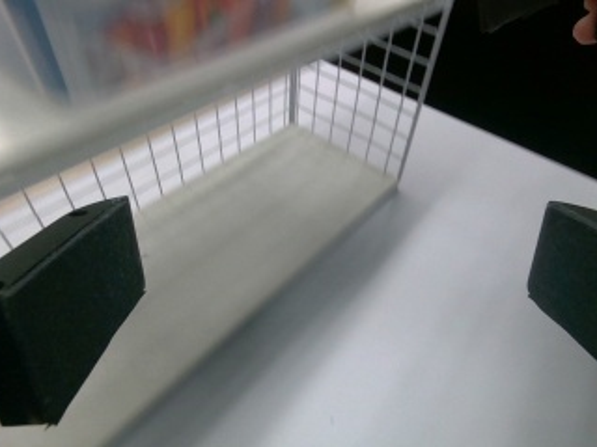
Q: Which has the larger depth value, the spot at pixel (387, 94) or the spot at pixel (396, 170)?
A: The spot at pixel (387, 94).
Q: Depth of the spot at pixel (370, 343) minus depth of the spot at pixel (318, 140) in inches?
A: -6.3 in.
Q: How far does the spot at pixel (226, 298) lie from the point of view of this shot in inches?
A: 12.3 in.
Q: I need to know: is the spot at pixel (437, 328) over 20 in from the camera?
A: No.
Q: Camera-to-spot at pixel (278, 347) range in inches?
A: 11.9 in.
